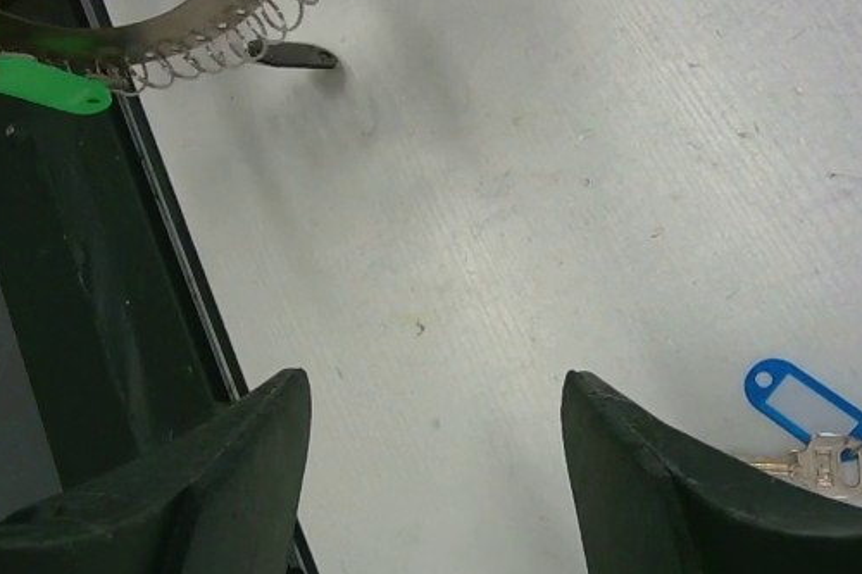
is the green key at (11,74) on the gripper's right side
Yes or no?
No
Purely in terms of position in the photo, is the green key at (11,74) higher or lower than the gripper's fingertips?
The green key at (11,74) is higher in the photo.
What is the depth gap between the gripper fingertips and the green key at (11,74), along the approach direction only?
The along-axis distance from the fingertips to the green key at (11,74) works out to 11.0 centimetres.
